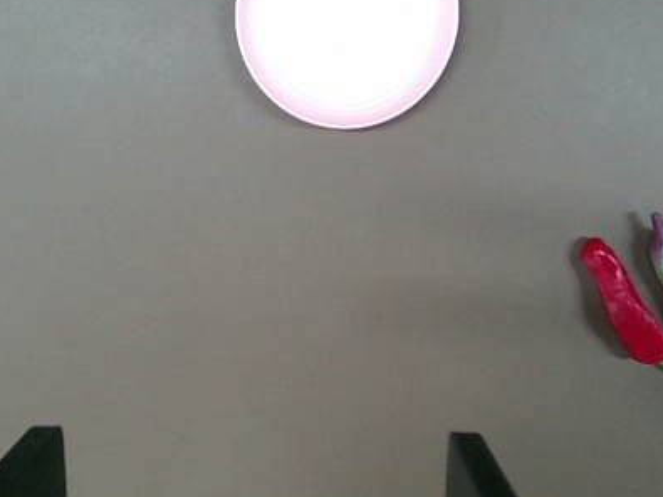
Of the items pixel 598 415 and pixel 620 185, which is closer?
pixel 620 185

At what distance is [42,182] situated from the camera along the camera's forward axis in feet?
2.042

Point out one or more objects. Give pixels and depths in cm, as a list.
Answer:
- pink plate (346, 12): 58.5 cm

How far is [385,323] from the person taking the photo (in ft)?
2.160

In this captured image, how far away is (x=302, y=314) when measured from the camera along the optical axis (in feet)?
2.150

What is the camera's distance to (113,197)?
2.057ft

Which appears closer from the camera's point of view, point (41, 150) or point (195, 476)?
point (41, 150)

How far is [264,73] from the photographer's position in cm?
58.6

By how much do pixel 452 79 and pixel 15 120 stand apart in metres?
0.420

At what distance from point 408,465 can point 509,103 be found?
381mm

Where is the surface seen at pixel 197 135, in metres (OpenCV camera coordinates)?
(-0.129, -0.109, 0.615)

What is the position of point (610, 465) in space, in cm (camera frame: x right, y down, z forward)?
(28.8, 22.5, 69.6)

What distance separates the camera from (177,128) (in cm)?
61.4

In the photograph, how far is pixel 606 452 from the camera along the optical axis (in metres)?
0.693

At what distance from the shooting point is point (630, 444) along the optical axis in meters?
0.691

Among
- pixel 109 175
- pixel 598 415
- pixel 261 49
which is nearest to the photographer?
pixel 261 49

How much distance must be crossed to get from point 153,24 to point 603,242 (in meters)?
0.472

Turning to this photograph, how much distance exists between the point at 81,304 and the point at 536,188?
0.465 metres
